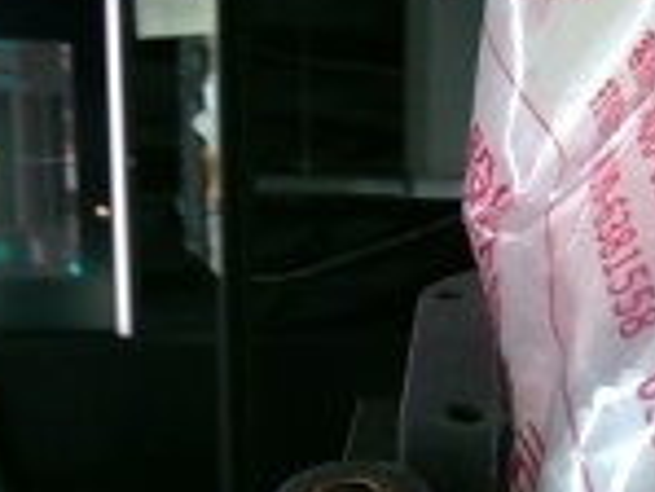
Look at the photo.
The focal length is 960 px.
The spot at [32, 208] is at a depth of 65.0 inches.
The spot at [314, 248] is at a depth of 65.2 inches.
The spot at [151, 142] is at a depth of 64.9 inches.
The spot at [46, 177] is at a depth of 64.8 inches.
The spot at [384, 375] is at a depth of 66.1 inches.
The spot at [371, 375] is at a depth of 65.9 inches.
